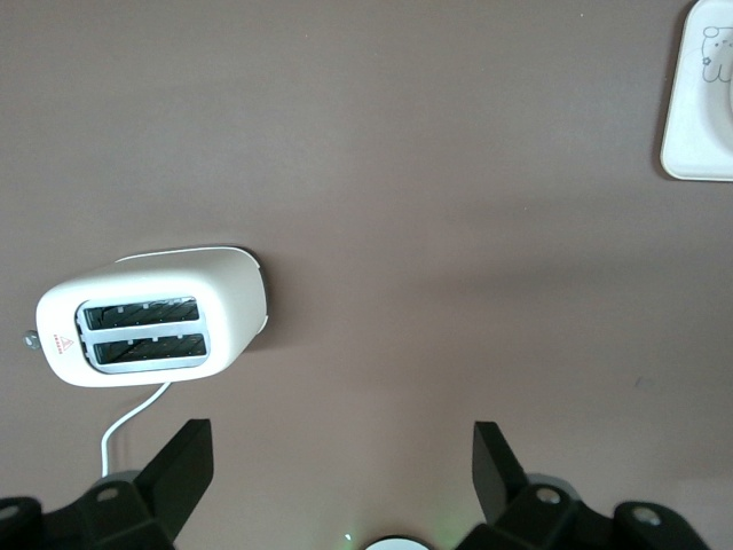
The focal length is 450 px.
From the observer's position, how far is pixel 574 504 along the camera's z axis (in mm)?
103

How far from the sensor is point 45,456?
705 millimetres

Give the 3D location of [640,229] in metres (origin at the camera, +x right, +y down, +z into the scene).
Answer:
(0.374, -0.069, 0.608)

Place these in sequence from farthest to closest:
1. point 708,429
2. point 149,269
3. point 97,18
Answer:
point 708,429 > point 97,18 > point 149,269

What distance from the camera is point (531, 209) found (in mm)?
605

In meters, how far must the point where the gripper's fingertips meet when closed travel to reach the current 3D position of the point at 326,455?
0.575

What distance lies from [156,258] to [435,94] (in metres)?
0.424

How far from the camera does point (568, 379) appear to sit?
659 mm

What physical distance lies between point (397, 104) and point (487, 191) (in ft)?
0.543

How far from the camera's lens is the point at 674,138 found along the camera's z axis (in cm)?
57.5

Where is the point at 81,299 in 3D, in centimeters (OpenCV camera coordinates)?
(-31.4, 2.2, 48.0)

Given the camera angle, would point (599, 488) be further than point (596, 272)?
Yes

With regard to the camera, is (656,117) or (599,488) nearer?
(656,117)

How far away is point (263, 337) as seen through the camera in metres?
0.653

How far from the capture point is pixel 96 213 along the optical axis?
61.6 cm

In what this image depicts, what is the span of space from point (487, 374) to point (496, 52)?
17.36 inches

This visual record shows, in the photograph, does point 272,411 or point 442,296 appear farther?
point 272,411

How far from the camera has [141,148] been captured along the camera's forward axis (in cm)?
59.5

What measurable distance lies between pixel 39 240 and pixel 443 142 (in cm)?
58.3

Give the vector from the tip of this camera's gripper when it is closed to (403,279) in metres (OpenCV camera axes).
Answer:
(0.058, -0.063, 0.465)

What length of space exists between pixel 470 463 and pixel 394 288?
0.308m

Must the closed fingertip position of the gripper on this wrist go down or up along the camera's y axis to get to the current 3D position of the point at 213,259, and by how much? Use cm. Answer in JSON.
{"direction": "up", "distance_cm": 8.8}

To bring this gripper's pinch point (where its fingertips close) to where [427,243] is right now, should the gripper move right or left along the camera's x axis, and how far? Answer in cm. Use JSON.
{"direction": "right", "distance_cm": 9.0}

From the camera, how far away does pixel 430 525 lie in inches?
28.35

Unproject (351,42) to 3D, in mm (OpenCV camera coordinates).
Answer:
(-24, -301, 562)

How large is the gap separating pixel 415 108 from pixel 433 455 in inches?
20.17

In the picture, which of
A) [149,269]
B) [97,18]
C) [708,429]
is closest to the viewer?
[149,269]
